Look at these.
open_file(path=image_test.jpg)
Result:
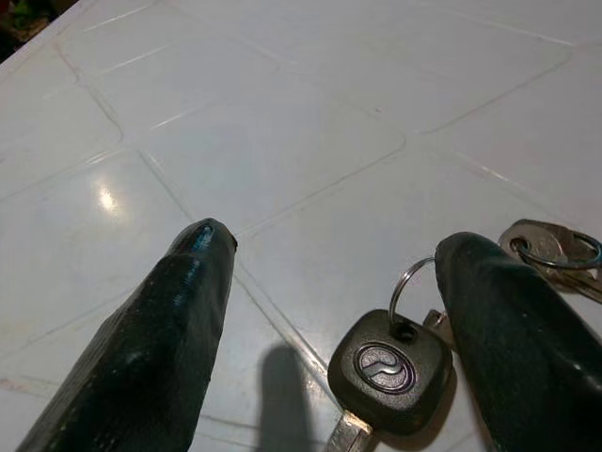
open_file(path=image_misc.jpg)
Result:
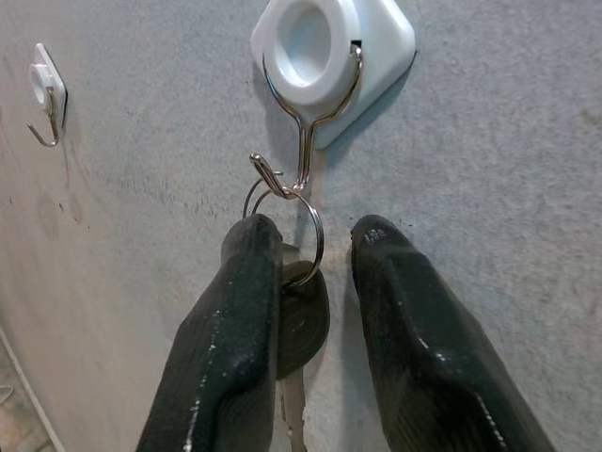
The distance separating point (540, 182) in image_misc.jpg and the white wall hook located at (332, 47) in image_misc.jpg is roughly 5.7 centimetres.
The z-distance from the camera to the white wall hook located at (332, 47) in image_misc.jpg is 9.5 centimetres.
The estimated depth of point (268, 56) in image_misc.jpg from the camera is 10.9 centimetres.
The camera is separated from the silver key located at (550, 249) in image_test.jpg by 13.4 centimetres.
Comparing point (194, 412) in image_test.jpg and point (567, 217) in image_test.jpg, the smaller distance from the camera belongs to point (194, 412) in image_test.jpg.
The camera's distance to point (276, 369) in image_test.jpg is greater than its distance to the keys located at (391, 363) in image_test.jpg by 2.5 centimetres.
